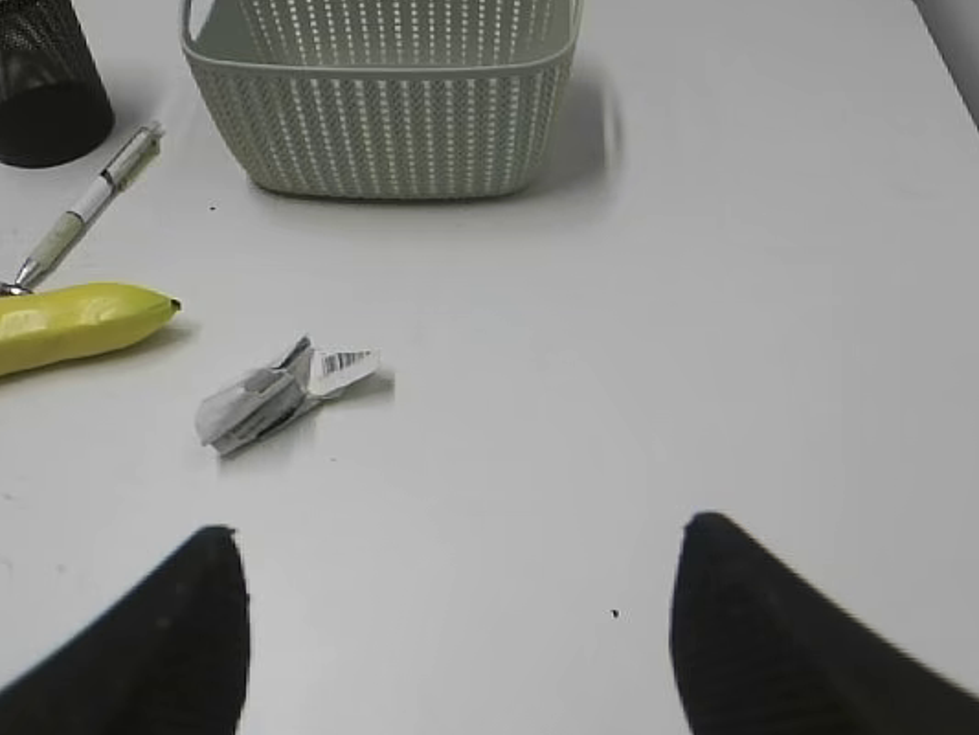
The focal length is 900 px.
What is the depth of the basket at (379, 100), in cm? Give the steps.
Real span ≈ 18.6 cm
Edges: (202, 96), (562, 96)
Span in pixels = 562 − 202 = 360 px
Depth = focal length × real span / span in pixels = 900 × 18.6 / 360 = 46.5 cm
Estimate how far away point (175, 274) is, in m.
0.485
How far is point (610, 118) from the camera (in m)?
0.560
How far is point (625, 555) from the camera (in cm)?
37.1
